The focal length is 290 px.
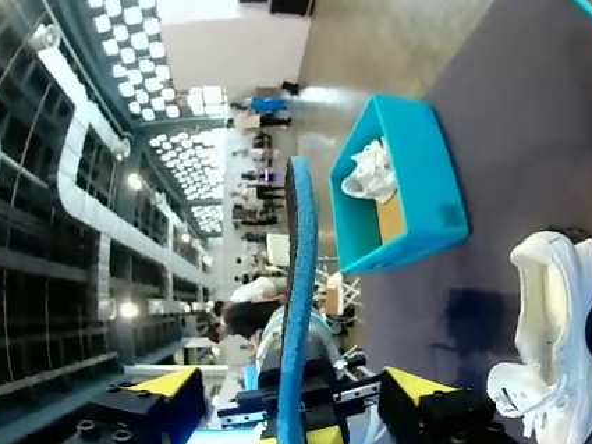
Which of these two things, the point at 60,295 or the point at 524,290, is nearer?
the point at 524,290

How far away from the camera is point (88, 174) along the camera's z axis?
5.099 m

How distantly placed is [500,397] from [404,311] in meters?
0.509

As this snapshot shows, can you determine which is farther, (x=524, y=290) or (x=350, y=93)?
(x=350, y=93)

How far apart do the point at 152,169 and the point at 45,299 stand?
4.542 meters

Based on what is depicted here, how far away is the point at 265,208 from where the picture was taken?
7095 millimetres

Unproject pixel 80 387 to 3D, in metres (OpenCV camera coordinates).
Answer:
(-4.281, 3.053, 3.886)

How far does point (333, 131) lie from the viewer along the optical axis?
3.776 m

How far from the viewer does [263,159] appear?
7.179 metres

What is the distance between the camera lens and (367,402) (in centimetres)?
19.6

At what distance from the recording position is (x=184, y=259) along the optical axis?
288.49 inches

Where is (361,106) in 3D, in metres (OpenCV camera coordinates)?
(0.670, -1.216, 2.839)

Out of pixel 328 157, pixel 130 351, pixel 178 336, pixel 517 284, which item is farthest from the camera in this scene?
pixel 178 336

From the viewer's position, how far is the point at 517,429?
26.9 centimetres

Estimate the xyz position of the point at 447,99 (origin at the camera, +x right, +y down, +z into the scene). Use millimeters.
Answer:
(302, -258, 501)

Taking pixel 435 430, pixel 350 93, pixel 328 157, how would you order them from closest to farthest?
1. pixel 435 430
2. pixel 350 93
3. pixel 328 157

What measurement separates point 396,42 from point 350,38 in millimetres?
1181

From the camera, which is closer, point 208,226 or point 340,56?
point 340,56

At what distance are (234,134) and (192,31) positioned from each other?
3059 mm

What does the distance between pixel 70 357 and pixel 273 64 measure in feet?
23.804

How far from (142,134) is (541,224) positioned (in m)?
8.295

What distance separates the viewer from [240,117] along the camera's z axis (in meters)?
6.688

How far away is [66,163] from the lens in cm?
409.1
